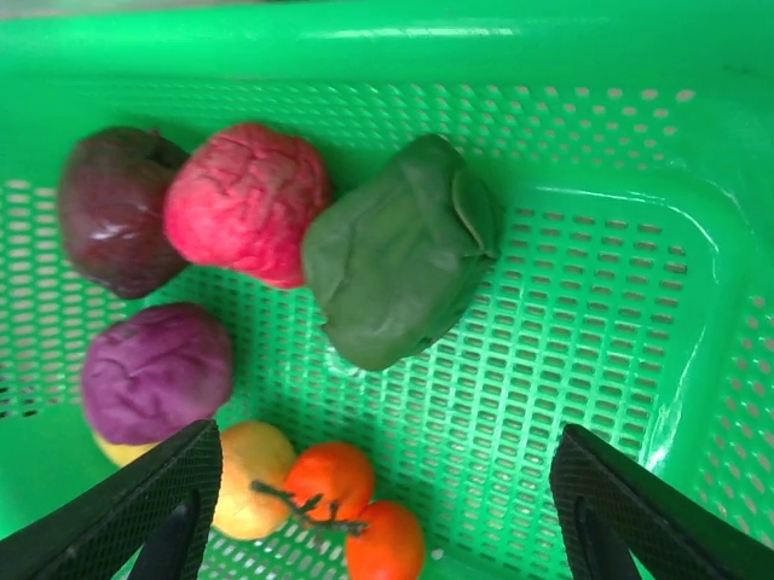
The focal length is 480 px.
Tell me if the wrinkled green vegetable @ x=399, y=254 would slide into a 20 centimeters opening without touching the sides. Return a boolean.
True

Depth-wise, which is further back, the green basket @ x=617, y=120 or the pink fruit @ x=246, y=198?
The pink fruit

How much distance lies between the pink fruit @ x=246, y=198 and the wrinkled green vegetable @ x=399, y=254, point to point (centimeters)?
Around 6.3 centimeters

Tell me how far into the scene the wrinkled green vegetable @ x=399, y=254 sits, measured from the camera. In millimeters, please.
Around 166 millimeters

